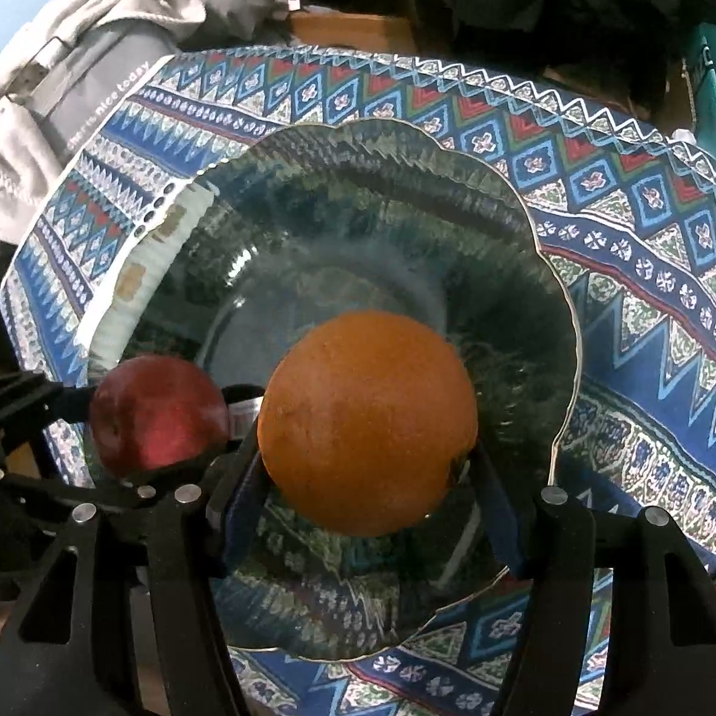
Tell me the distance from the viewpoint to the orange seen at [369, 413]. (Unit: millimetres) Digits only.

86

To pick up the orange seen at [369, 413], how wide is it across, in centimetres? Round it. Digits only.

5

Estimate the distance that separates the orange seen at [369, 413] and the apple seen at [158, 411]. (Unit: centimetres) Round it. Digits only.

10

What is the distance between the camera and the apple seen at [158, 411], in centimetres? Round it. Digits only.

14

